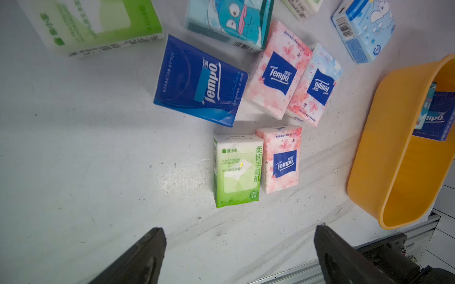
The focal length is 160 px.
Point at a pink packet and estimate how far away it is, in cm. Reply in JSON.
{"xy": [282, 62], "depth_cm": 15.1}
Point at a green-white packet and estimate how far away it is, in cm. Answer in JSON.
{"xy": [237, 149], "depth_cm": 16.2}
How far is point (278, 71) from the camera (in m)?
0.15
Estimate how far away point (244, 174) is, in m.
0.17
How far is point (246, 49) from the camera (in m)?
0.16
